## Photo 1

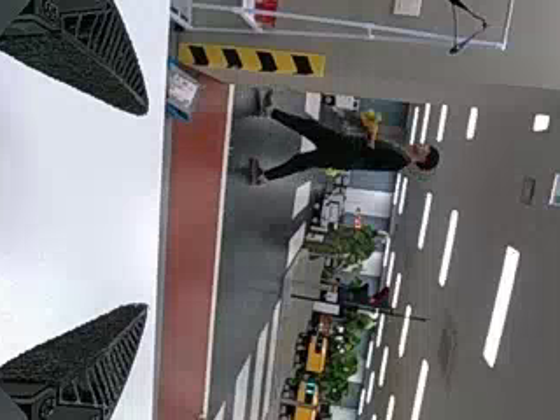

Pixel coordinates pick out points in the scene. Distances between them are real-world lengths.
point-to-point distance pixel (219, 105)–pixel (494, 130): 3.75 meters
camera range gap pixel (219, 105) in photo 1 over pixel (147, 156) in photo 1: 2.38 meters
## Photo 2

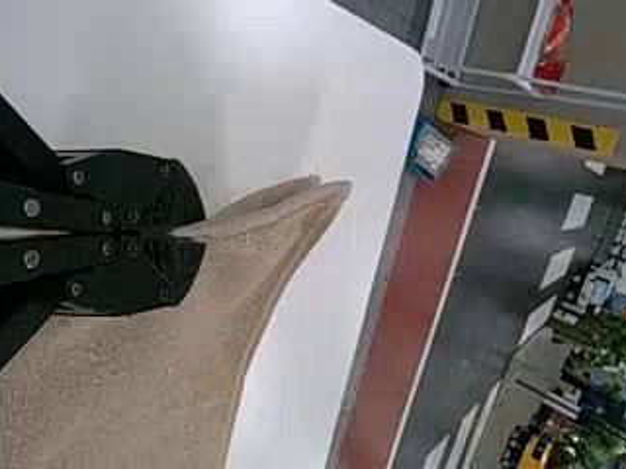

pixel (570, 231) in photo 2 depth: 6.16 meters
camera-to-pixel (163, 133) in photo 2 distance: 0.26 meters
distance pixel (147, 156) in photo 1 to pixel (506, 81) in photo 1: 1.84 meters
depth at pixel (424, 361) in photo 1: 6.48 meters
